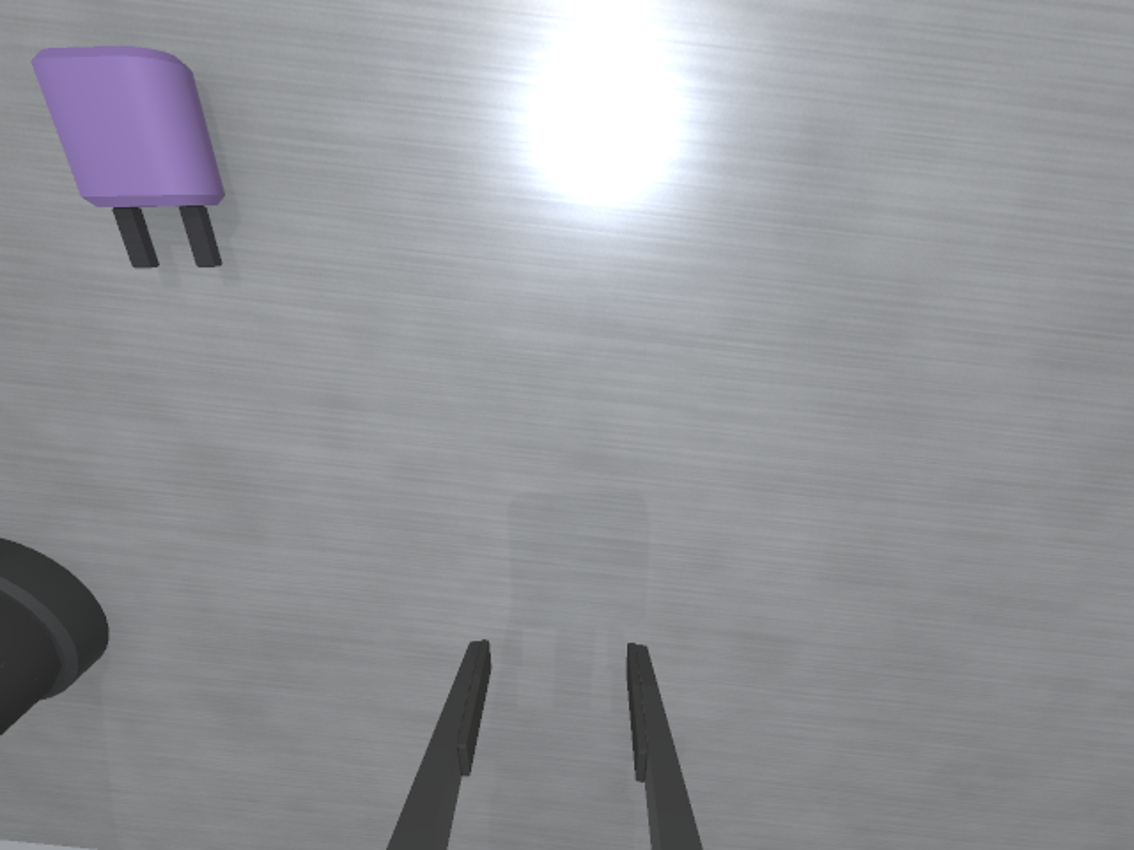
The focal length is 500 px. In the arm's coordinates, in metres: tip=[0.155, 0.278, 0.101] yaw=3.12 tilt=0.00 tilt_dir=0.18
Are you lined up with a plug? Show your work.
Plug: pixel (135, 140)
Where the gripper would land: (568, 494)
Offset right in the image ≈ -0.123 m
Offset up in the image ≈ 0.130 m
Image right, in the arm's axes = (cos(yaw), sin(yaw)) = (cos(3.12), sin(3.12)) = (-1.000, 0.022)
Image up, in the arm's axes = (-sin(yaw), cos(yaw)) = (-0.022, -1.000)
Move = offset right × image right + offset up × image up = -0.123 × (-1.000, 0.022) + 0.130 × (-0.022, -1.000) = (0.120, -0.133) m
New position = tip + move = (0.155, 0.278) + (0.120, -0.133) = (0.275, 0.145) m
Length of the move = √(0.120² + (-0.133)²) = 0.179 m
Lined up (within 0.02 m)? 0.179 ≥ 0.02, so no
